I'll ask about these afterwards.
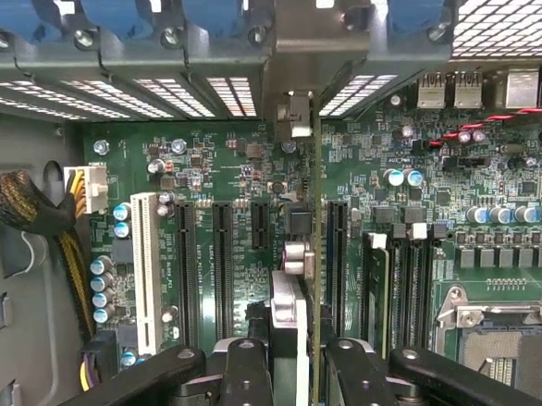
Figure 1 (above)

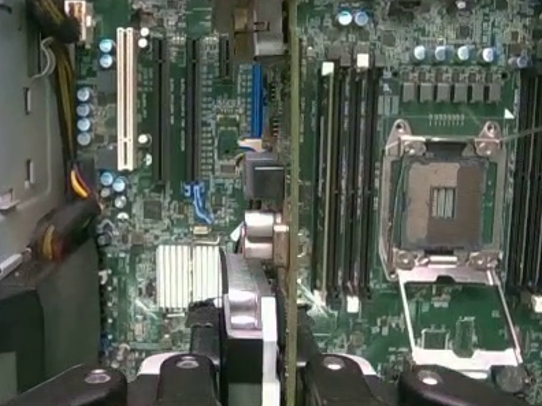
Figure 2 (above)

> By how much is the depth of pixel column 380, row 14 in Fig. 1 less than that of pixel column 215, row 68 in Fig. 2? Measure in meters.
0.245 meters
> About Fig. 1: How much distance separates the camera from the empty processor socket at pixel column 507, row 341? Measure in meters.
0.204 meters
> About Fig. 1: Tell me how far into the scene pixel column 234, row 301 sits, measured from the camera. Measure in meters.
0.203 meters
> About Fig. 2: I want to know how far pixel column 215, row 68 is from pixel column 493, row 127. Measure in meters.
0.176 meters
